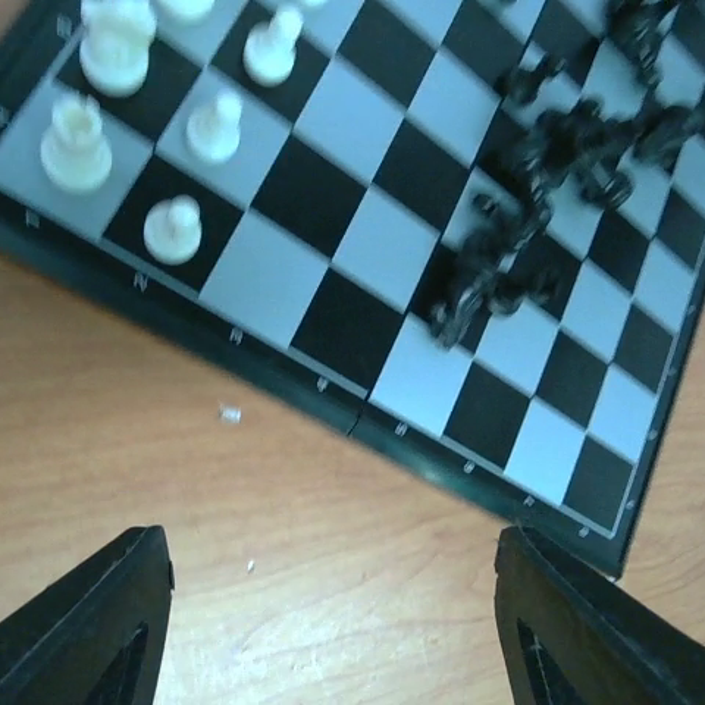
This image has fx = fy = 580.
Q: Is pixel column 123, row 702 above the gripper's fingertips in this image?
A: no
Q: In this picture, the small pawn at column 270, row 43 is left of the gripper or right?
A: left
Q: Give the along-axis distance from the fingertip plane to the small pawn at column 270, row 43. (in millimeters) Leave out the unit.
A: 126
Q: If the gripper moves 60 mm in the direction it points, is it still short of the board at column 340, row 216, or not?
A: yes
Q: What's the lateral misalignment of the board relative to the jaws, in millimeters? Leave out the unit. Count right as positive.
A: 2
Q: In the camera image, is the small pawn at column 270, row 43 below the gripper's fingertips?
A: no
